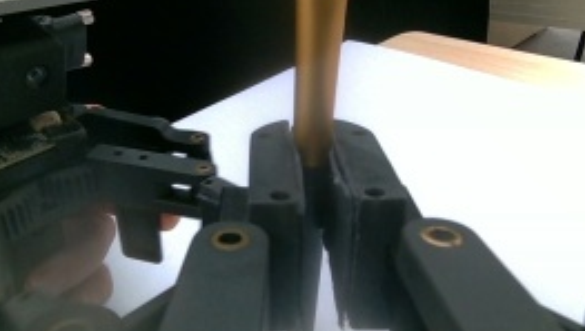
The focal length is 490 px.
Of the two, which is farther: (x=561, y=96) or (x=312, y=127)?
(x=561, y=96)

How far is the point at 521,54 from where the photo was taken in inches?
21.00

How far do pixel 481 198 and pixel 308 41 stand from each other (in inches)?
10.82

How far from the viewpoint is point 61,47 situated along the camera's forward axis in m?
0.173

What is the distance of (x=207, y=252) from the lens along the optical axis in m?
0.068

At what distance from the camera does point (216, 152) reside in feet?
1.511

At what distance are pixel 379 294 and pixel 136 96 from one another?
34.75 inches

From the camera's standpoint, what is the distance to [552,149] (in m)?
0.354

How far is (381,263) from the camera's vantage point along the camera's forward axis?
0.081m

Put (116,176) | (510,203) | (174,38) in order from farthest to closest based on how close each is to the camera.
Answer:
(174,38) → (510,203) → (116,176)

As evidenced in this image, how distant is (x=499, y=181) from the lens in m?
0.340

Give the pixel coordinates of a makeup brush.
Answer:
[321,34]

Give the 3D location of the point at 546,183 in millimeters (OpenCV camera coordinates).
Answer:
(166, 11, 328)

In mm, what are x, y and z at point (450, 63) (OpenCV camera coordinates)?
(179, -117, 554)

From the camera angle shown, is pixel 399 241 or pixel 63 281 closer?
pixel 399 241

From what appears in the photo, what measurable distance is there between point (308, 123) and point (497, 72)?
474 millimetres

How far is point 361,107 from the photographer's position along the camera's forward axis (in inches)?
18.46

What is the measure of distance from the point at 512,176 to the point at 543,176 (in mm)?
19
